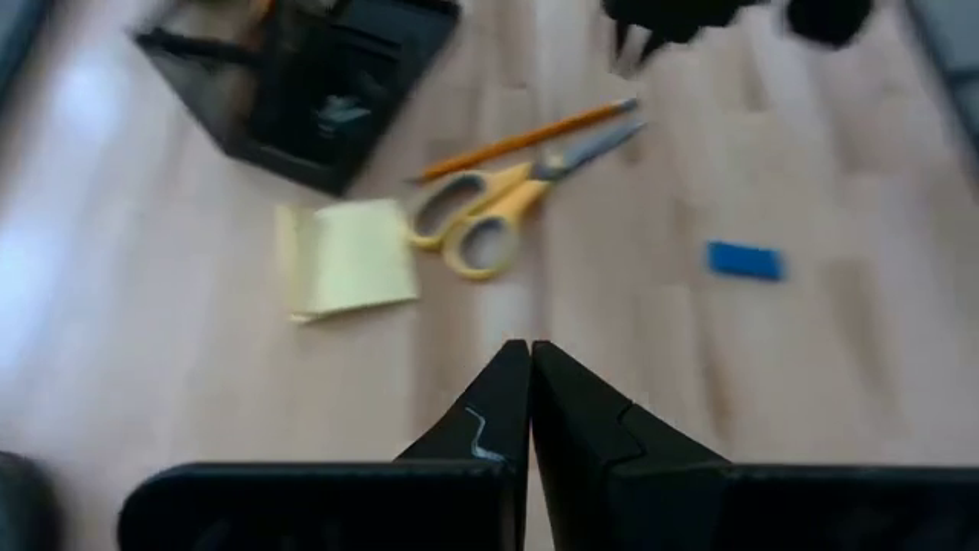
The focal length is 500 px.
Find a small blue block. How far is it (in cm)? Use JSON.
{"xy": [731, 259], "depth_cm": 32.7}
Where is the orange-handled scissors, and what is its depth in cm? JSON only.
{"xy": [467, 213], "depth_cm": 33.3}
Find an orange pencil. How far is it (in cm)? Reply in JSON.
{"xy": [589, 117], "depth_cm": 37.4}
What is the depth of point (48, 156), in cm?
35.7
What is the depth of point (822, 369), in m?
0.301
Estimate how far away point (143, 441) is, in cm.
28.0
